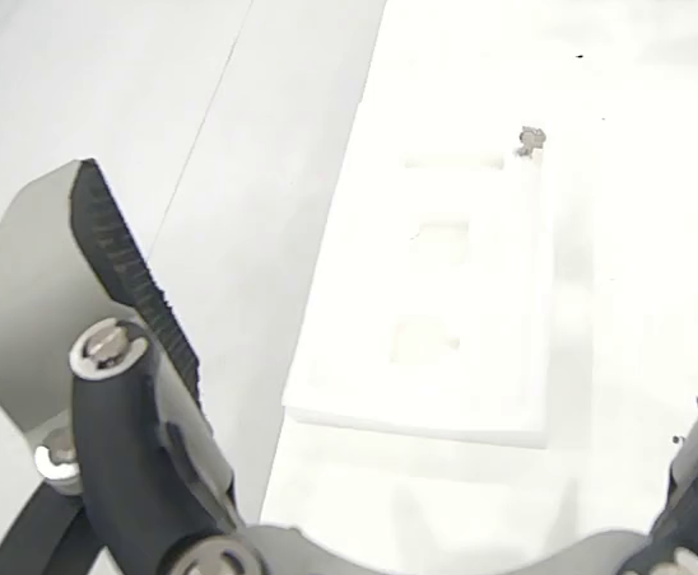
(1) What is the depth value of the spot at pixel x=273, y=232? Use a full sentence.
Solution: From where the picture was taken, the spot at pixel x=273, y=232 is about 1.37 meters away.
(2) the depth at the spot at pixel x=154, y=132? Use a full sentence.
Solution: From the viewpoint of this photo, the spot at pixel x=154, y=132 is 1.59 meters away.
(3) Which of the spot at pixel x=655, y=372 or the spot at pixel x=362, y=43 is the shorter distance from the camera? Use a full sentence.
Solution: Measured from the camera, the closer of the spot at pixel x=655, y=372 and the spot at pixel x=362, y=43 is the spot at pixel x=655, y=372.
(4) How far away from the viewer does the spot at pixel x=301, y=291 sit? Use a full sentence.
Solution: The distance from the camera to the spot at pixel x=301, y=291 comes out to 1.29 meters.
